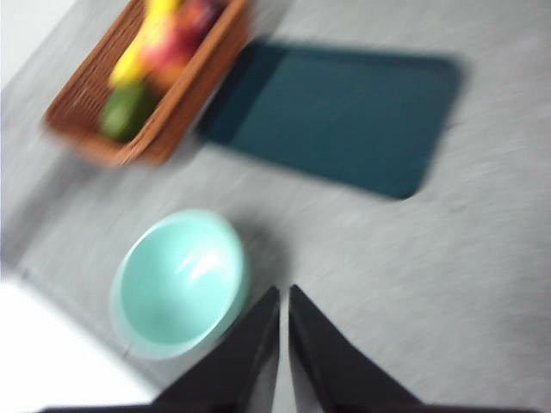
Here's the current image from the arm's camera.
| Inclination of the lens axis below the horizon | 56° |
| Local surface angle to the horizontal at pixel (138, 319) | 72° |
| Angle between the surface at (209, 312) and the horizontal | 14° |
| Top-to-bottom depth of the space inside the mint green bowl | 0.055 m |
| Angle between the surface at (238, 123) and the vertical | 90° |
